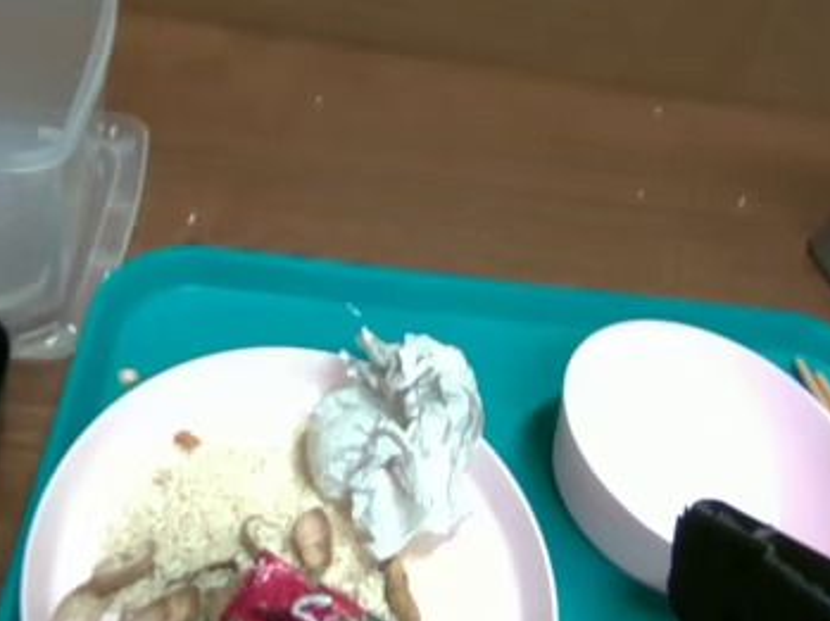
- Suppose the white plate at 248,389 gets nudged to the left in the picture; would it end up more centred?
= no
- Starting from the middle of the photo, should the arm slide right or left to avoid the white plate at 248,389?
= right
